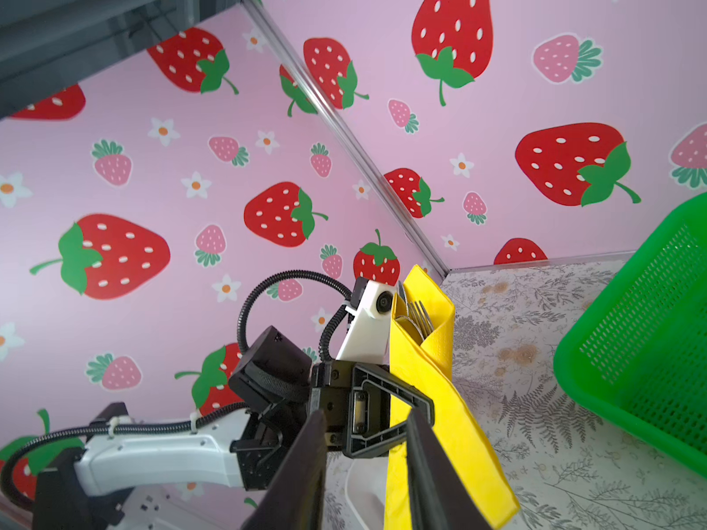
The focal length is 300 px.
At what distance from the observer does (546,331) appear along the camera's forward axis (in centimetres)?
55.2

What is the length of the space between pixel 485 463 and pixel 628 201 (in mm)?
595

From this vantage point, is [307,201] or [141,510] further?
[307,201]

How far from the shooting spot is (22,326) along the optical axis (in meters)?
0.587

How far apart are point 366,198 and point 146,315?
0.632 m

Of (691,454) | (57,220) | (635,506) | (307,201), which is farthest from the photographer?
(307,201)

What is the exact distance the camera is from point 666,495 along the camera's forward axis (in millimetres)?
305

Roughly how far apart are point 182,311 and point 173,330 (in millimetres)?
41

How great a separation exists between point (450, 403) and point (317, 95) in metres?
0.885

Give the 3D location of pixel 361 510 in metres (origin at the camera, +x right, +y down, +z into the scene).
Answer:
(0.015, 0.379, 0.499)

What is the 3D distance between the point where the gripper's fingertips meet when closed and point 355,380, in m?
0.161

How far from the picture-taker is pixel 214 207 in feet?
2.432

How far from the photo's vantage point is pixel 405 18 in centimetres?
57.5

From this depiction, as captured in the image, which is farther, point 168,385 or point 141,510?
point 168,385

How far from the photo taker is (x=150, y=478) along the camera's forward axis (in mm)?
347

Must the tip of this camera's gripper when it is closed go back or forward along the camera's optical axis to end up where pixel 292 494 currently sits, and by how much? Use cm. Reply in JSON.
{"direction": "back", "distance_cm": 3.1}

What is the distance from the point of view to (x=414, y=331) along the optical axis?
227mm

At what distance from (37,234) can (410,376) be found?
769mm

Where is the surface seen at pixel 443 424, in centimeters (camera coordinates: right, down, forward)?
(5.8, 9.5, 19.0)

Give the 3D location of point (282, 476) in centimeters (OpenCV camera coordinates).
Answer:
(-1.6, 4.5, 6.9)

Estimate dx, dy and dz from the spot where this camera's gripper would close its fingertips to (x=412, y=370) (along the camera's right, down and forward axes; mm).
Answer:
(41, 24, 124)

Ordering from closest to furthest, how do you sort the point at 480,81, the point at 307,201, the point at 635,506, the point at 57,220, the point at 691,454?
1. the point at 691,454
2. the point at 635,506
3. the point at 480,81
4. the point at 57,220
5. the point at 307,201

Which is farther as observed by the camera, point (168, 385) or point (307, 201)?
point (307, 201)

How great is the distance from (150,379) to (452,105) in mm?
855

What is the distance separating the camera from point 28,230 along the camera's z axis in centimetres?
59.9

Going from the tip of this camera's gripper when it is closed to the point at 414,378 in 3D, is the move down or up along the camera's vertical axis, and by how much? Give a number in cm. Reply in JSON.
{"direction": "down", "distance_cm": 2.9}

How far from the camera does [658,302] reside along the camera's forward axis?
15.99 inches
